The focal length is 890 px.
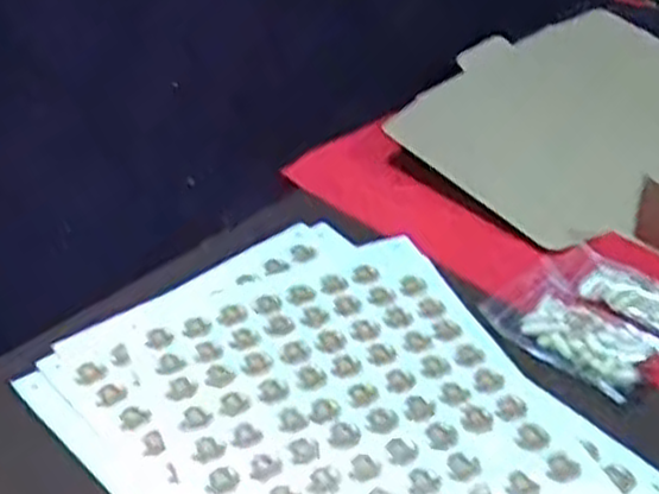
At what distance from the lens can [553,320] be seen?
0.841 m

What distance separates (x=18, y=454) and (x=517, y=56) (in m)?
0.783

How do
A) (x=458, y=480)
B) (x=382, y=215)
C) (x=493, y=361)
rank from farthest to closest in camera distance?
1. (x=382, y=215)
2. (x=493, y=361)
3. (x=458, y=480)

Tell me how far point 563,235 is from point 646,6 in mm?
562

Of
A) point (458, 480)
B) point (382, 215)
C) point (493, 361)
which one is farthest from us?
point (382, 215)

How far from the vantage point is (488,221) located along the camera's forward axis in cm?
95.7

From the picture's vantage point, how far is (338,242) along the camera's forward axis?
976 millimetres

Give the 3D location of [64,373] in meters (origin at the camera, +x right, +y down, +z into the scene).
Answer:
(-0.241, 0.115, 0.823)

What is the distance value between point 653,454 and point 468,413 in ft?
0.531

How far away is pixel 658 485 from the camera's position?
2.408 ft

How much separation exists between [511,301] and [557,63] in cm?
41.9

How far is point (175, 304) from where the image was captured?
2.924ft

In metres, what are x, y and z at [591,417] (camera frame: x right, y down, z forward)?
(0.233, 0.152, 0.783)

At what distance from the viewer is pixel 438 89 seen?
1176mm

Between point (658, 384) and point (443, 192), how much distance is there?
0.322 metres

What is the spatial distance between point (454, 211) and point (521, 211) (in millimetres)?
129

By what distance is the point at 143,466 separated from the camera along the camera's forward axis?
749 mm

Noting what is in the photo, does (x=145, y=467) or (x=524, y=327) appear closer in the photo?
(x=145, y=467)

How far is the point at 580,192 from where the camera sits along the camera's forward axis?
99.9cm

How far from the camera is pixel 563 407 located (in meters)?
0.786

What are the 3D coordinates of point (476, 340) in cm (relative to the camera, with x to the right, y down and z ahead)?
(14.1, 8.9, 84.7)

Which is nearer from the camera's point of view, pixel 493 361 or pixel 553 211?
pixel 493 361

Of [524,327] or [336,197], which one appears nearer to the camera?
[524,327]
